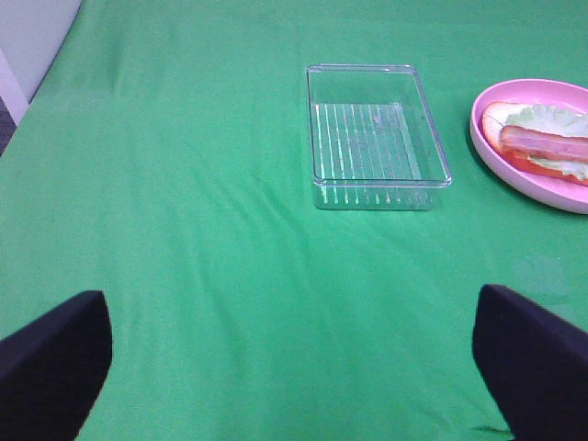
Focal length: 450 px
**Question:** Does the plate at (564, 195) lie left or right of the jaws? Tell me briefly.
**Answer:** Right, as far as I can tell.

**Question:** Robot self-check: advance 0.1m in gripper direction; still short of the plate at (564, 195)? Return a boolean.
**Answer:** True

